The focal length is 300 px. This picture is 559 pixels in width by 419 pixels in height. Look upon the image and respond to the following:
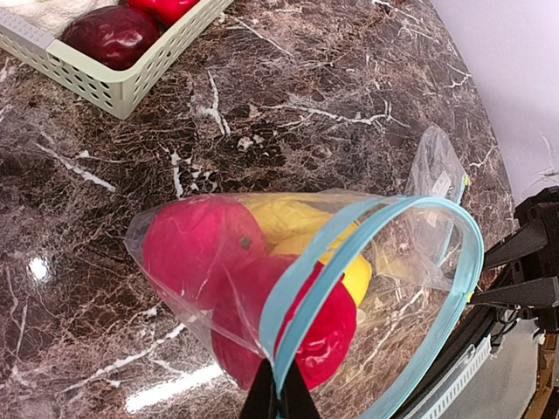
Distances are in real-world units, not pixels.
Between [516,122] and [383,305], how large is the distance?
601 millimetres

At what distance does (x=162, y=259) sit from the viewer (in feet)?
0.515

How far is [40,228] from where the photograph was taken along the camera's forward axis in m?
0.187

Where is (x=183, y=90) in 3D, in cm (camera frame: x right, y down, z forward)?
(-8.1, -11.1, 25.4)

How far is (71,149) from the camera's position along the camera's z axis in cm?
20.5

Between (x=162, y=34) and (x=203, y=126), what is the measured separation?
9.1 centimetres

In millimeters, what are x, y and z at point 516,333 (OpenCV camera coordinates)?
(560, 282, 485)

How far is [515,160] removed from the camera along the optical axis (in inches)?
21.98

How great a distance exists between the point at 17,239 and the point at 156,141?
14.4cm

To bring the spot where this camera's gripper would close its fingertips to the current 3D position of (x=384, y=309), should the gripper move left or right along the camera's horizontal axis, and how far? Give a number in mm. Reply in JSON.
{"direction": "right", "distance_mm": 127}

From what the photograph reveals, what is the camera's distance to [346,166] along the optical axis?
0.319 meters

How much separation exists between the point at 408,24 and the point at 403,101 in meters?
0.214

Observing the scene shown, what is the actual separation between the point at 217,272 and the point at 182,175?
0.409 ft

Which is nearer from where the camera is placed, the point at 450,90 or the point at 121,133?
the point at 121,133

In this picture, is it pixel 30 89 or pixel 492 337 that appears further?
pixel 492 337

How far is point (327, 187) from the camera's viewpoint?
304mm

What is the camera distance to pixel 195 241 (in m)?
0.150

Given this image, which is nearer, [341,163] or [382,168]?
[341,163]

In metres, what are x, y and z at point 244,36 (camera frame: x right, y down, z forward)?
(-0.031, -0.192, 0.291)

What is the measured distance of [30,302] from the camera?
17.3cm

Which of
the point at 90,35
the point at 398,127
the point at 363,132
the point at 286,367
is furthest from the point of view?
the point at 398,127

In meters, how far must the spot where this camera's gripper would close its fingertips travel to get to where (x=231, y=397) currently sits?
0.180

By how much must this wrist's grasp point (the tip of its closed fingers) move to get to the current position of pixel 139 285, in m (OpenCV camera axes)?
(-0.107, 0.005, 0.123)

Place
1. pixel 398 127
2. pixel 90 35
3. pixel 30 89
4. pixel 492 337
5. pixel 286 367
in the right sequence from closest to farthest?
pixel 286 367 → pixel 90 35 → pixel 30 89 → pixel 398 127 → pixel 492 337

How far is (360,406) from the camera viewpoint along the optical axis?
0.283 m

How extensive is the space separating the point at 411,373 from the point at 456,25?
0.793m

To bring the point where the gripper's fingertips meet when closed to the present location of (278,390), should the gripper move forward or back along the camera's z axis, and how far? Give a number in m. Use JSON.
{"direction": "back", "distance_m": 0.021}
